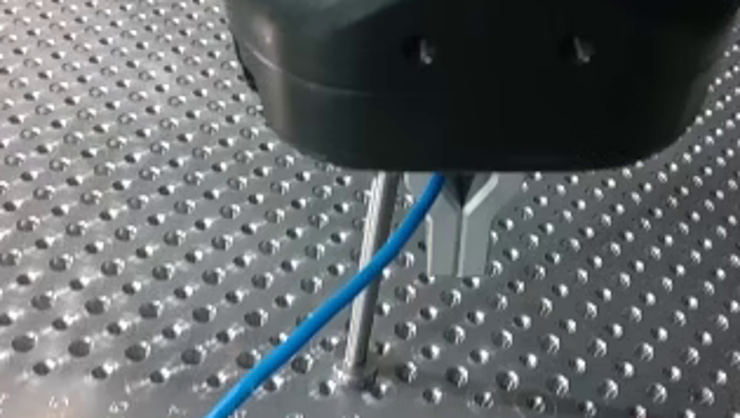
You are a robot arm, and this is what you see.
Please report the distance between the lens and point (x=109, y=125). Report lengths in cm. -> 36.3 centimeters
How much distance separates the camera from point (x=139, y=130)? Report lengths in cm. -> 36.3 centimeters
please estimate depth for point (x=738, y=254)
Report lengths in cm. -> 34.3 centimeters
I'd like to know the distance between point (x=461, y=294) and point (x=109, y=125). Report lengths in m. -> 0.195 meters
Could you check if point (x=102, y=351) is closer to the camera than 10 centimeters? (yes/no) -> no
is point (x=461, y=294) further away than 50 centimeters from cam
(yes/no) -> no
